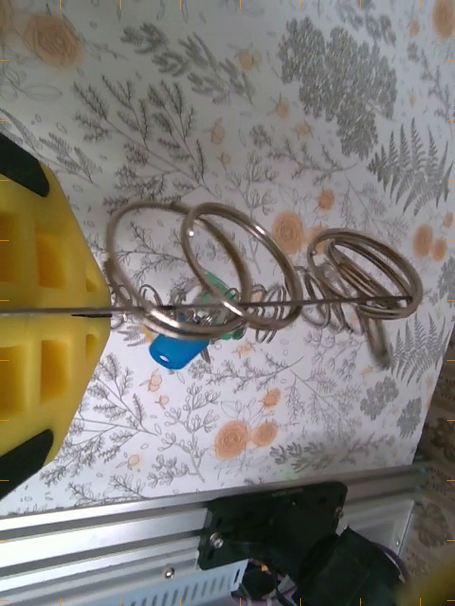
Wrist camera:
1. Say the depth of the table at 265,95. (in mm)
300
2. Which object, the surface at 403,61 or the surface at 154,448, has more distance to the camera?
surface at 403,61
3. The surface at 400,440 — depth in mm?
520
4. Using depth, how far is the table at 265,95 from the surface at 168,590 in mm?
457
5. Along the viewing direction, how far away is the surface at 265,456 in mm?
383
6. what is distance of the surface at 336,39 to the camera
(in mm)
327
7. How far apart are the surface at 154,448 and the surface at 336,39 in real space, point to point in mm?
393
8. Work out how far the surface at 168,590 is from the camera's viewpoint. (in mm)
350
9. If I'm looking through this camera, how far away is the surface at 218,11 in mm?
267
